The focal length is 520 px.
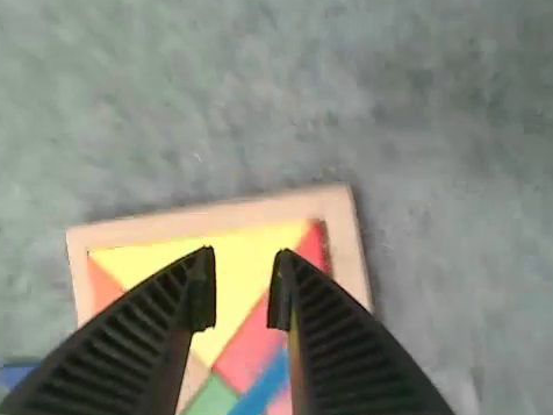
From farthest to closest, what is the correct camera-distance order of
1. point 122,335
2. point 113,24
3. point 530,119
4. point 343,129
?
point 113,24
point 343,129
point 530,119
point 122,335

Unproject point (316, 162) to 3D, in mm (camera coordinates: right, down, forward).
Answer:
(15, -17, 201)

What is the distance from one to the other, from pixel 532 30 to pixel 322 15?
7.1 centimetres

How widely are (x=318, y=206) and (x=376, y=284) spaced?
36mm

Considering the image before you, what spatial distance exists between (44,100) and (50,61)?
18mm

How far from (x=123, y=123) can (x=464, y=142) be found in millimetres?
140

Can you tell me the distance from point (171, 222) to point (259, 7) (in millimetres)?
93

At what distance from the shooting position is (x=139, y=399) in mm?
85

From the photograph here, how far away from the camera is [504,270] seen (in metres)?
0.183

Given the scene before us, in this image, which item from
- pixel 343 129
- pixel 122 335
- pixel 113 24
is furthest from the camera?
pixel 113 24

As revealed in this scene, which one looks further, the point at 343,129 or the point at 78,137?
the point at 78,137

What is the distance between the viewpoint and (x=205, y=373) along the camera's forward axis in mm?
217

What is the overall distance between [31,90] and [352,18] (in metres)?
0.151

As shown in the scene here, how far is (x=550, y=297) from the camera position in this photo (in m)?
0.179

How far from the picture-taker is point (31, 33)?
23.7 centimetres

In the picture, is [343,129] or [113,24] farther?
[113,24]

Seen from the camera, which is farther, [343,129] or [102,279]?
[102,279]

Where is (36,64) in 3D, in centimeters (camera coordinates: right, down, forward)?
(-11.2, -6.6, 23.8)

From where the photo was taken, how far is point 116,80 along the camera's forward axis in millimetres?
226

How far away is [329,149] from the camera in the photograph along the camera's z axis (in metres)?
0.199

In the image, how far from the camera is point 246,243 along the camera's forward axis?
0.680 ft

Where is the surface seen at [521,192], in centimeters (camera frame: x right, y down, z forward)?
(8.2, -0.5, 18.0)

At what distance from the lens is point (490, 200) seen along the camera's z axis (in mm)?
183
